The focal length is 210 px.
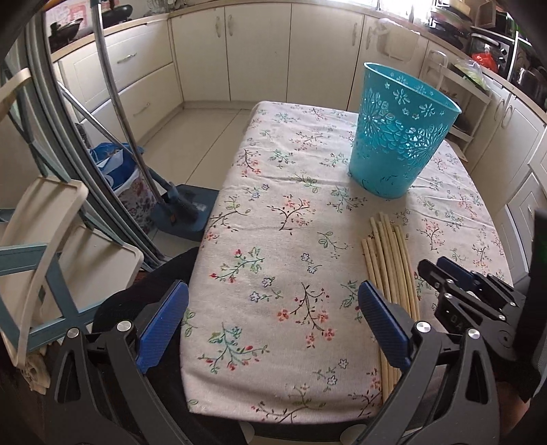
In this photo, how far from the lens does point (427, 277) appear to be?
16.0 centimetres

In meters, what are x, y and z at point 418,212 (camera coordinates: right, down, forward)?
(0.214, -0.014, 0.252)

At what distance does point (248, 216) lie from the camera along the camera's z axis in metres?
0.236

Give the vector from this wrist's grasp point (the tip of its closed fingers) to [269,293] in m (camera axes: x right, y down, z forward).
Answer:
(-0.002, 0.030, 0.055)

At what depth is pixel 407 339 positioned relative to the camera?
0.198ft

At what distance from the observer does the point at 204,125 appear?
1146 millimetres

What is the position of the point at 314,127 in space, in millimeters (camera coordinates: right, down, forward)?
(78, -175, 358)

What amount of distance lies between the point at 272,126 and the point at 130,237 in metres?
0.456

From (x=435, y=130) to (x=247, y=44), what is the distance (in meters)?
1.178

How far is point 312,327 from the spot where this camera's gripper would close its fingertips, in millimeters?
77

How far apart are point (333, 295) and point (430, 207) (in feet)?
0.731

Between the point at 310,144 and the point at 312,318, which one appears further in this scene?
the point at 310,144

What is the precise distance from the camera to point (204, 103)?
1.245 metres

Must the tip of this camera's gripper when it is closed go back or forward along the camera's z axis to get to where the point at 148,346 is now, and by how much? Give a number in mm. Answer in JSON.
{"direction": "back", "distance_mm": 68}

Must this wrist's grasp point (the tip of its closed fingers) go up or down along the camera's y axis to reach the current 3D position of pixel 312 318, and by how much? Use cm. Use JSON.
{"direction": "down", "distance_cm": 5.1}

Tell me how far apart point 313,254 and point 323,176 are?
0.402 feet

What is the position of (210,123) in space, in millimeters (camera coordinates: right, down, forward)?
(-384, -615, 1162)

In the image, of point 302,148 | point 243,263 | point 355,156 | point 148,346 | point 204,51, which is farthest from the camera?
point 204,51

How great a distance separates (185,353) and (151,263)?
53.8 centimetres

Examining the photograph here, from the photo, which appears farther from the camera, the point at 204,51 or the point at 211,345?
the point at 204,51

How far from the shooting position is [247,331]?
16.3cm

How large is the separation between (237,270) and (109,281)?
0.258 metres

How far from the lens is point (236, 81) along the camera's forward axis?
3.541 feet

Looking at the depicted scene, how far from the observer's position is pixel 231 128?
1.115 metres

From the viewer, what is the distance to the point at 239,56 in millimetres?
928

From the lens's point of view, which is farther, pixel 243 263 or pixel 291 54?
pixel 291 54

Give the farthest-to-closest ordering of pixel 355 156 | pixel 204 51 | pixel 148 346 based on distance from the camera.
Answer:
pixel 204 51
pixel 355 156
pixel 148 346
